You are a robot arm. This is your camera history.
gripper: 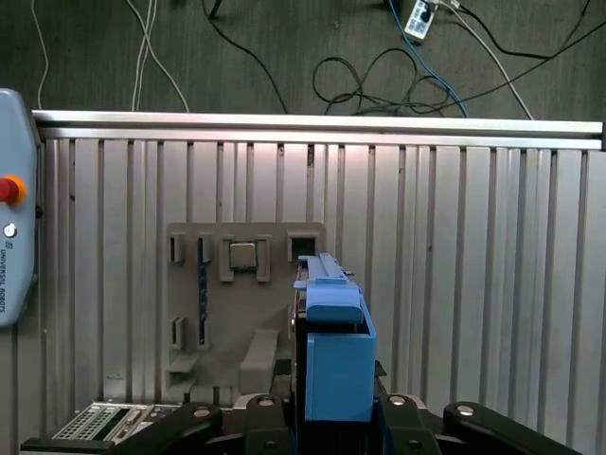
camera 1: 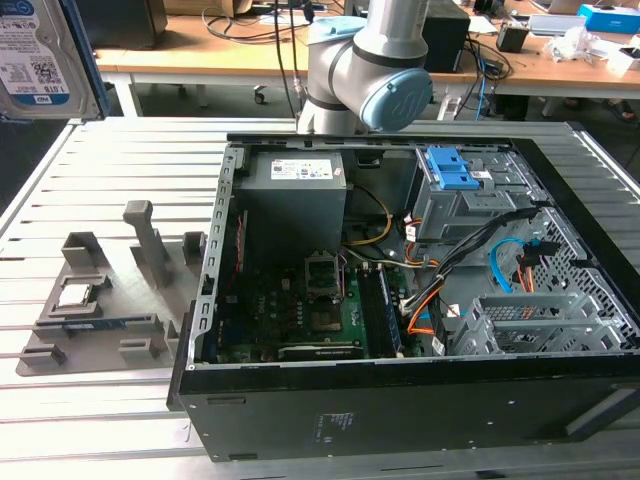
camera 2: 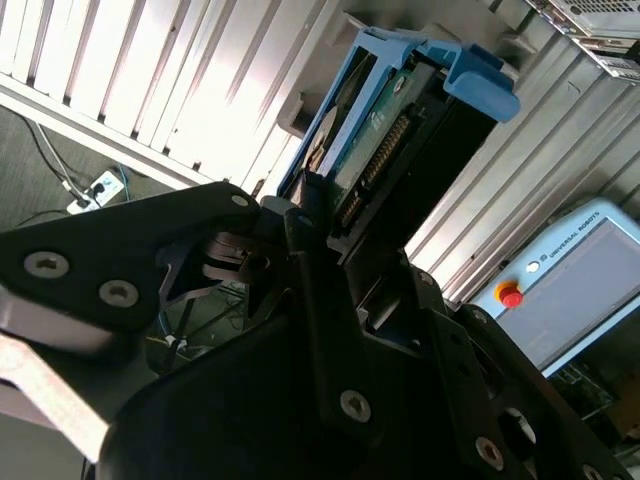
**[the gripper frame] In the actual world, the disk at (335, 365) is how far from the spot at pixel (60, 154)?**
Approx. 532 mm

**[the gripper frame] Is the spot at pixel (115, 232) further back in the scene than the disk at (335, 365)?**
Yes

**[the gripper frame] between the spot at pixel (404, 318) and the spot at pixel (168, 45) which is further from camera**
The spot at pixel (168, 45)

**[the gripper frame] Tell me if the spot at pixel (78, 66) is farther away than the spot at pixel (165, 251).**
Yes

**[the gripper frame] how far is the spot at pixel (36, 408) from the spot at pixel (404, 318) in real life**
Approx. 518 mm

